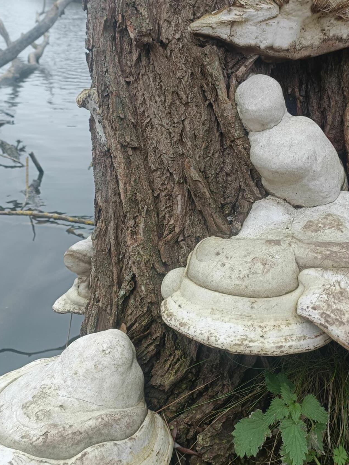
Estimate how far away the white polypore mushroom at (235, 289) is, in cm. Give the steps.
Opposite edges: (162, 283), (329, 339)
Actual span ~ 18.2 cm
Apparent span = sqrt((329 - 162)**2 + (339 - 283)**2) = 176 px
Focal length ~ 460 px
Distance from the camera = focal length * actual span / apparent span = 460 * 18.2 / 176 = 47.6 cm
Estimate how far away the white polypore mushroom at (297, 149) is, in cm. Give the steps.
Opposite edges: (254, 75), (317, 205)
Actual span ~ 18.0 cm
Apparent span = sqrt((317 - 254)**2 + (205 - 75)**2) = 144 px
Distance from the camera = focal length * actual span / apparent span = 460 * 18.0 / 144 = 57.5 cm
